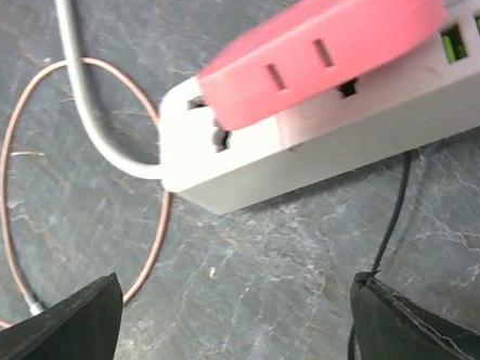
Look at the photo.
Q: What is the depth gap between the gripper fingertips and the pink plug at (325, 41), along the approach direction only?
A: 0.019m
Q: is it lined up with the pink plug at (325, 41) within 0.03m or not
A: no
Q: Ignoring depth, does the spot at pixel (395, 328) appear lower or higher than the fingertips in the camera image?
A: lower
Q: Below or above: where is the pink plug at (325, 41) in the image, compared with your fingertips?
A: above
